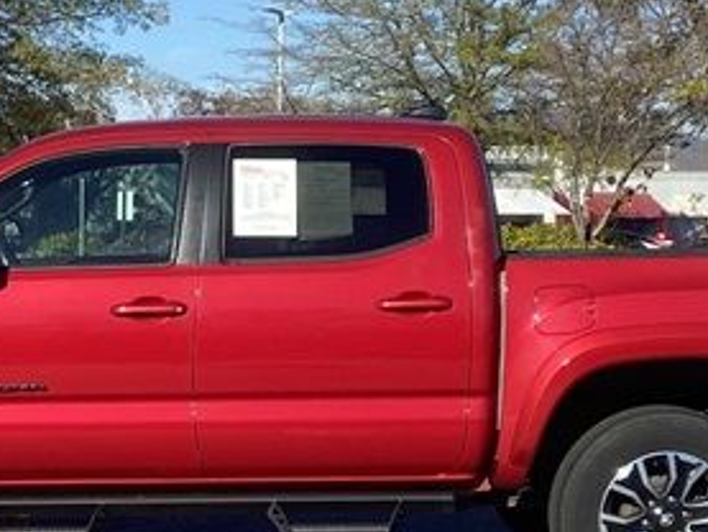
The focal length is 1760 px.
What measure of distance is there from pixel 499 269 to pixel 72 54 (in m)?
28.9

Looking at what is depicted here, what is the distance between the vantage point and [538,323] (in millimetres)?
6731

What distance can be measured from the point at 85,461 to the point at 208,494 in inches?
19.5

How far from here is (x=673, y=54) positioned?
919 inches

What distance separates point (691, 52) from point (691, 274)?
16440 mm

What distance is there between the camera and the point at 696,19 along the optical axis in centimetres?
2277

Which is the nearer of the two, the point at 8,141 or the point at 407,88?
the point at 407,88

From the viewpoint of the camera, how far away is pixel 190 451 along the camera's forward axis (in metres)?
6.63

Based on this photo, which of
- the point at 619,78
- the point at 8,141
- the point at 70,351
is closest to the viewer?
the point at 70,351

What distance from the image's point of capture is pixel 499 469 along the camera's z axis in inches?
267

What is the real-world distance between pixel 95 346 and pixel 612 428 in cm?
202

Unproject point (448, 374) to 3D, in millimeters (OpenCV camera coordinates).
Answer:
(357, 412, 6685)

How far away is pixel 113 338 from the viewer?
6584 mm

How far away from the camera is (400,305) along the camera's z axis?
6.66m

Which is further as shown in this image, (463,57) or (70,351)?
(463,57)

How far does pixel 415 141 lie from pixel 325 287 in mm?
732

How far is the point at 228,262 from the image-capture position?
6.74m

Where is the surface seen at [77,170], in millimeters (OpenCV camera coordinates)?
(-1075, -374, 6854)

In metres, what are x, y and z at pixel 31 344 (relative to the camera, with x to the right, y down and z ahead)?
(-1.21, 0.29, 6.56)

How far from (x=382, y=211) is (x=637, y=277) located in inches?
39.7

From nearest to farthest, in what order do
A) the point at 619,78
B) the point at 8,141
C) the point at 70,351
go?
the point at 70,351 → the point at 619,78 → the point at 8,141

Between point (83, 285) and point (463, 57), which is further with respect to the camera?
point (463, 57)

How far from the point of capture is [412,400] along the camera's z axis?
6686 millimetres
